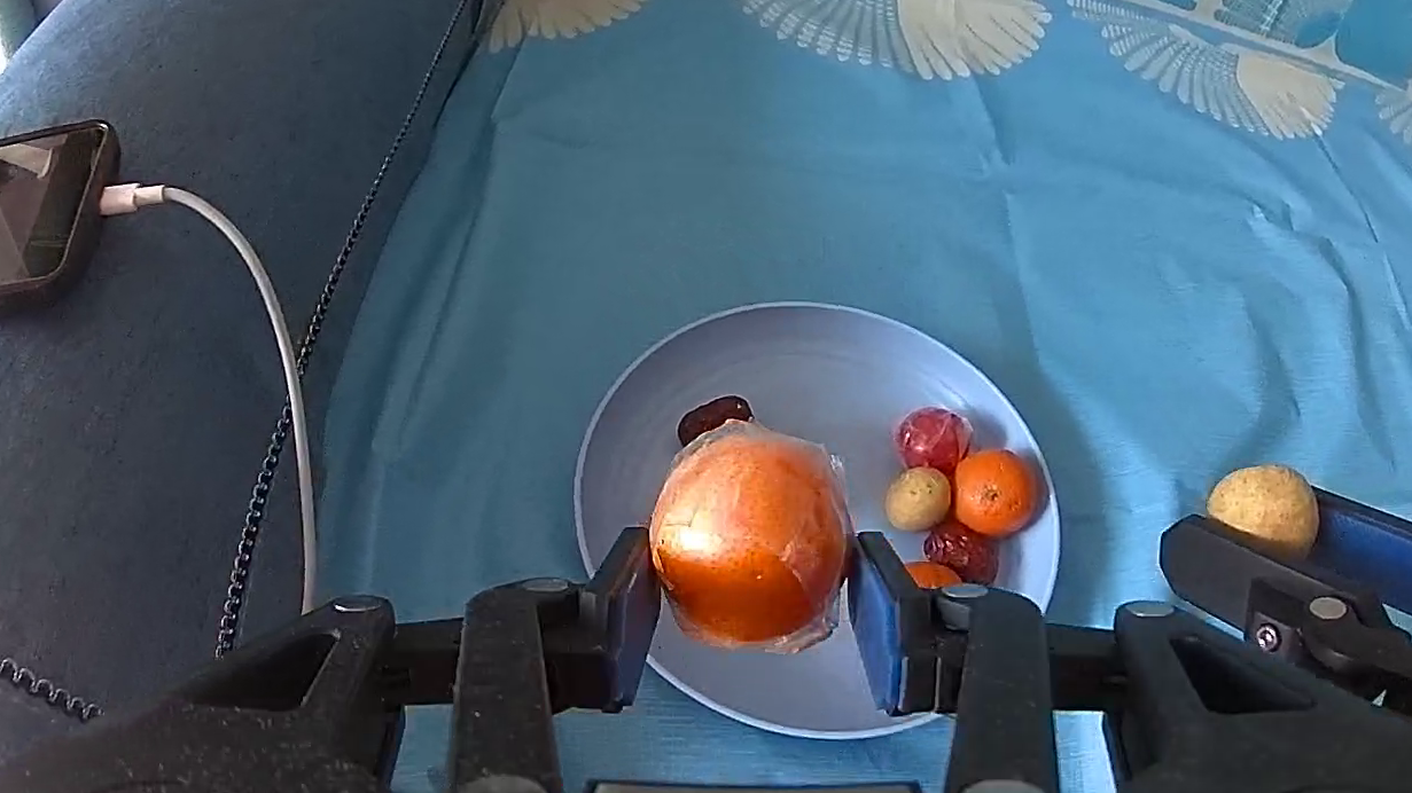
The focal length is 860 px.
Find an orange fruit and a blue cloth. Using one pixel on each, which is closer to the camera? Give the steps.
Orange fruit: at (997, 491), depth ~ 33.6 cm
Blue cloth: at (1187, 295), depth ~ 46.1 cm
Comparison: 33.6 < 46.1
Closer: orange fruit
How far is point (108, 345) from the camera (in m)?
0.211
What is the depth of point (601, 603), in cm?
10.6
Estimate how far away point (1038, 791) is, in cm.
6.1
